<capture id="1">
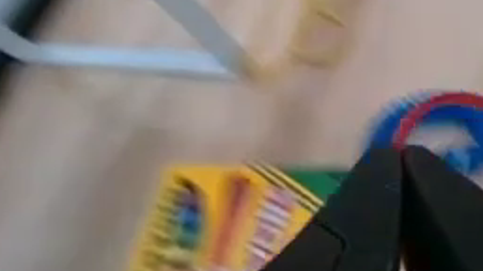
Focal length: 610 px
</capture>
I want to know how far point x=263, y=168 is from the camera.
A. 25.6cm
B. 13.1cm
A. 25.6cm

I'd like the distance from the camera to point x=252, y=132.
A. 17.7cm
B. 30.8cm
B. 30.8cm

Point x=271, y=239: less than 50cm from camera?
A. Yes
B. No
A. Yes

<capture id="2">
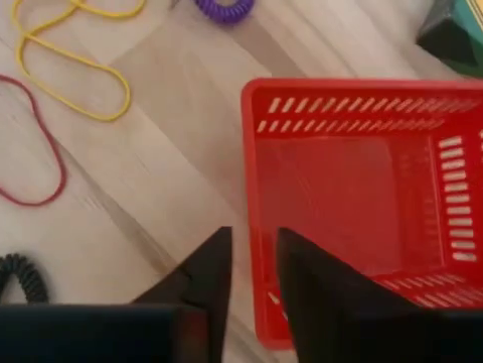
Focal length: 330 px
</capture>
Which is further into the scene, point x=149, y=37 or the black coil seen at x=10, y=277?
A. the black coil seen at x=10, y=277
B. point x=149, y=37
B. point x=149, y=37

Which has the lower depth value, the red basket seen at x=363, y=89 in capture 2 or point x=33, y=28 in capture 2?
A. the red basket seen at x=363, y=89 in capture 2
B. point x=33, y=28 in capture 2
A. the red basket seen at x=363, y=89 in capture 2

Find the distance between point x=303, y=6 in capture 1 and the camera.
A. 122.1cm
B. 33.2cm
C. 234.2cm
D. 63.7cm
B. 33.2cm

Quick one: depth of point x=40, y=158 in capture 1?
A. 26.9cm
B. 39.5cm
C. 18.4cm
B. 39.5cm

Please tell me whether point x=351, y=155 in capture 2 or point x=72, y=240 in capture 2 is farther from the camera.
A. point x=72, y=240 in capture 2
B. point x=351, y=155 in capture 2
B. point x=351, y=155 in capture 2

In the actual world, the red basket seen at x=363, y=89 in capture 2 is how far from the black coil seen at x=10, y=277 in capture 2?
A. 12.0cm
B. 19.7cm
B. 19.7cm

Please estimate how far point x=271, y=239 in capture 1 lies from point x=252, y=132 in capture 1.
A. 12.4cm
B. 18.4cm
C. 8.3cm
C. 8.3cm

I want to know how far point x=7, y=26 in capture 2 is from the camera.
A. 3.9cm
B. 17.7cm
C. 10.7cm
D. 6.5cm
B. 17.7cm

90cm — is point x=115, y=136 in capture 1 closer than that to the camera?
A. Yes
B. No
A. Yes

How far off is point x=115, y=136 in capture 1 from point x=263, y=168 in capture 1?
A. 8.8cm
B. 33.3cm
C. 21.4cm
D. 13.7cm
D. 13.7cm

